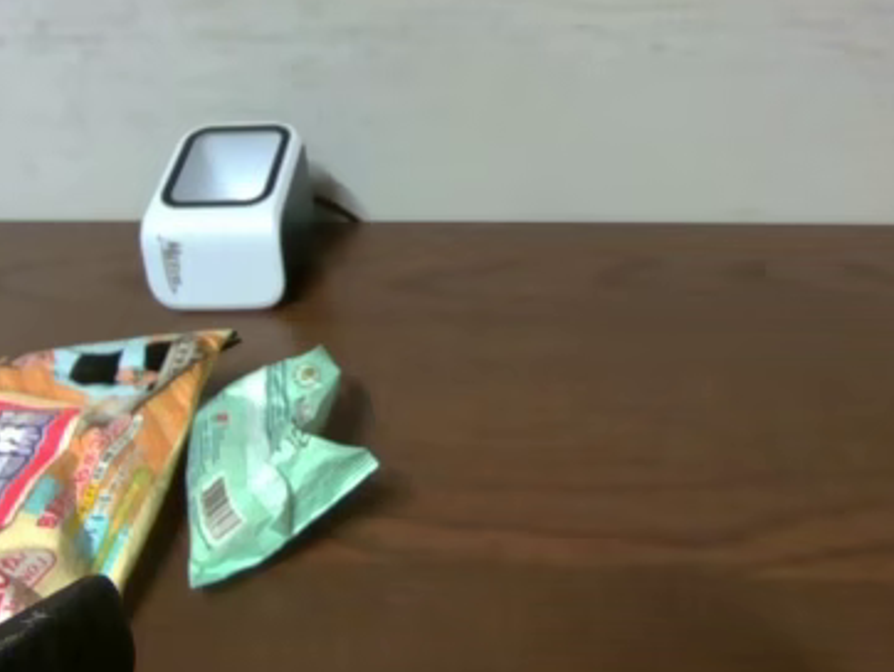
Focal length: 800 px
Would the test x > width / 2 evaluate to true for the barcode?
No.
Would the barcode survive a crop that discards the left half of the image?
No.
